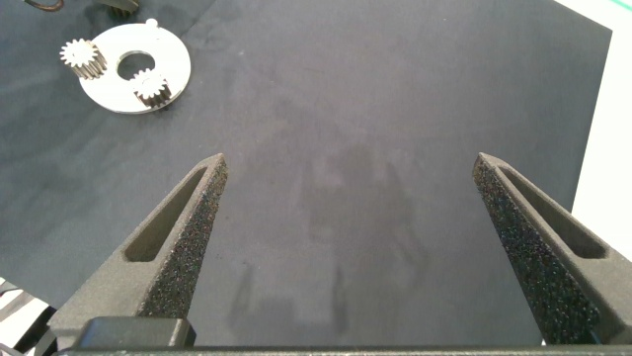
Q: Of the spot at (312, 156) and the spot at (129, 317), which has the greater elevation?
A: The spot at (129, 317)
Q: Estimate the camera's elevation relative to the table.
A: 40 centimeters
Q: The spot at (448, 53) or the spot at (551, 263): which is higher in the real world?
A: The spot at (551, 263)
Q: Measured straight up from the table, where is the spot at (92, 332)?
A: 33 centimeters
